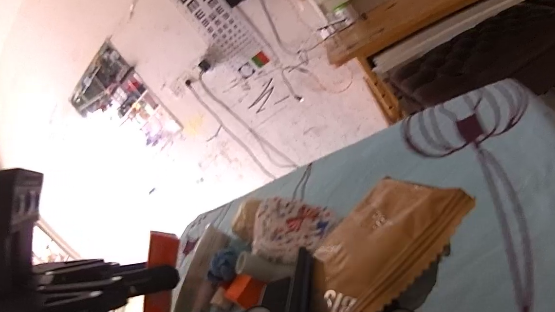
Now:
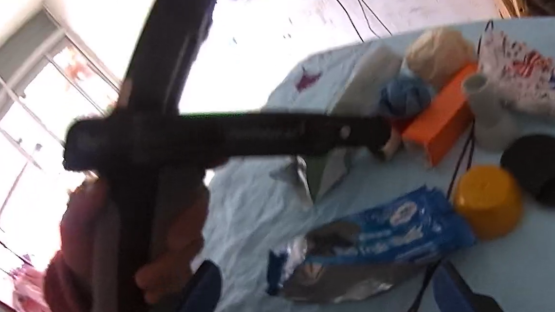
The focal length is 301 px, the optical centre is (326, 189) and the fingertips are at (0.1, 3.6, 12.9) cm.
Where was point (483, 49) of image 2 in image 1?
[256, 221]
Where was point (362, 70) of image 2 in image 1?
[200, 246]
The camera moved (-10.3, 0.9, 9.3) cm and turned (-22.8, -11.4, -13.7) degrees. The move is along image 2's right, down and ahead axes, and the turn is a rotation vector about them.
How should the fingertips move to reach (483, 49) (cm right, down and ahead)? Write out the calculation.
Same point in image 1: (256, 221)
Lens distortion: too large to triangulate
Depth: about 17.3 cm
Right of the camera: about 11.0 cm
Down from the camera: about -9.8 cm
Offset = (right, down, depth) - fingertips = (11.0, -9.8, 17.3) - (0.1, 3.6, 12.9) = (10.9, -13.4, 4.4) cm
Is that point where the fingertips would close? no
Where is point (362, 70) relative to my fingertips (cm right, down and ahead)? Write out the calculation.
Same point in image 1: (200, 246)
Lens distortion: too large to triangulate
Depth: about 21.9 cm
Right of the camera: about 2.8 cm
Down from the camera: about -9.3 cm
Offset = (right, down, depth) - fingertips = (2.8, -9.3, 21.9) - (0.1, 3.6, 12.9) = (2.7, -12.9, 9.0) cm
Is that point where the fingertips would close? no
